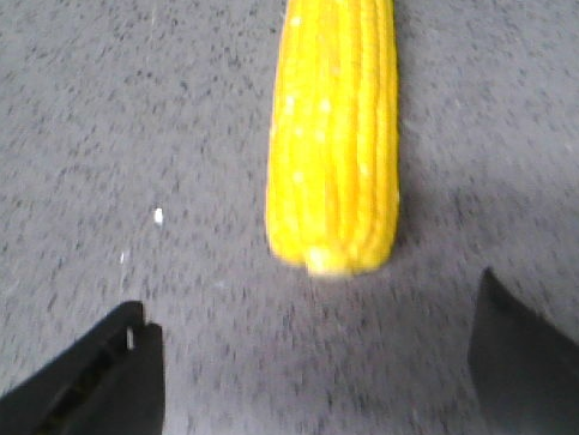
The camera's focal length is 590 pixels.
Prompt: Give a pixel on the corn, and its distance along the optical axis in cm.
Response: (333, 109), 22.0 centimetres

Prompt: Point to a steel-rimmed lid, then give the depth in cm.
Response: No steel-rimmed lid in view

